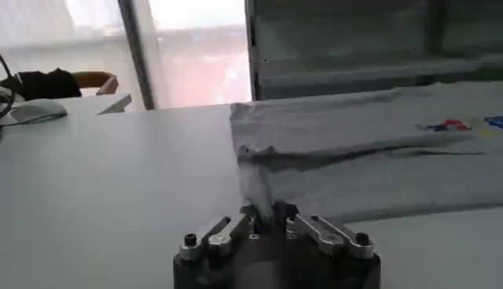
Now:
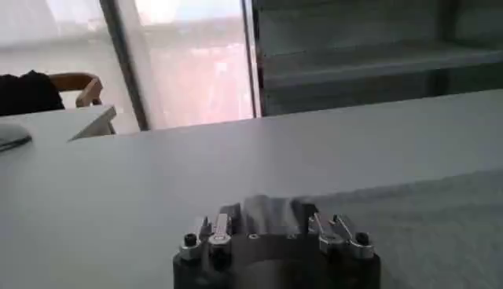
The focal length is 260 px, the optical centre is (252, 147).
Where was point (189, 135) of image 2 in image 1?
[186, 112]
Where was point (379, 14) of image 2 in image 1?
[371, 26]
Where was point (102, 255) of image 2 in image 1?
[122, 170]
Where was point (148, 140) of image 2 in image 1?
[156, 114]
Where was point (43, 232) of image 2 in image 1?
[83, 161]
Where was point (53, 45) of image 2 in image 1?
[76, 46]
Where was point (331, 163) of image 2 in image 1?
[284, 127]
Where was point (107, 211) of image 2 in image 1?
[125, 151]
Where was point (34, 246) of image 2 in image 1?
[78, 167]
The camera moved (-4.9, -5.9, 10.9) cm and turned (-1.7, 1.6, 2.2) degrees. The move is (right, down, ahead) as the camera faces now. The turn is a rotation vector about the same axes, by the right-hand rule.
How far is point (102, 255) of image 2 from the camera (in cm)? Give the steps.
Same point in image 1: (122, 170)
Lens distortion: small
Without the rotation = (122, 170) rotated by (1.7, -1.6, -2.2) degrees = (114, 168)
Shift in y = 168 − 255 = -87 px
Pixels from centre = 168 − 147 = 21 px
Depth = (focal length × move down − pixels from centre × move ahead) / shift = (260 × (-5.9) − 21 × 10.9) / (-87) = (-1534 − 228.9) / (-87) = -1762.9 / (-87) = 20.3 cm
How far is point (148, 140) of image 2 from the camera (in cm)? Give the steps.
Same point in image 1: (156, 114)
Lens distortion: small
Without the rotation = (156, 114) rotated by (1.7, -1.6, -2.2) degrees = (146, 110)
Shift in y = 110 − 140 = -30 px
Pixels from centre = 110 − 147 = -37 px
Depth = (focal length × move down − pixels from centre × move ahead) / shift = (260 × (-5.9) − (-37) × 10.9) / (-30) = (-1534 − (-403.3)) / (-30) = -1130.7 / (-30) = 37.7 cm
